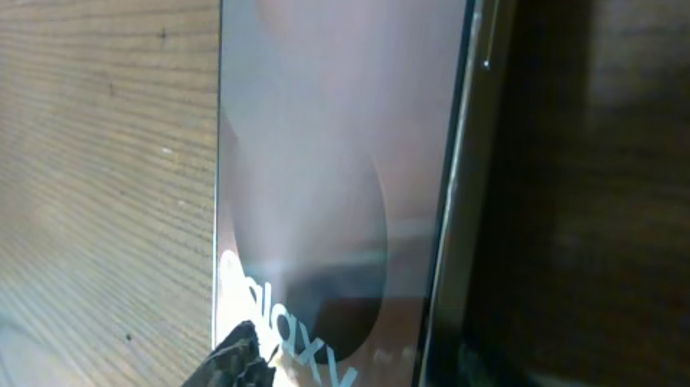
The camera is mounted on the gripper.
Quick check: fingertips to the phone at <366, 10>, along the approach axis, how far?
13 millimetres
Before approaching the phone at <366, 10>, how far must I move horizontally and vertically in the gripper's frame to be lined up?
right: 5 millimetres / up: 65 millimetres
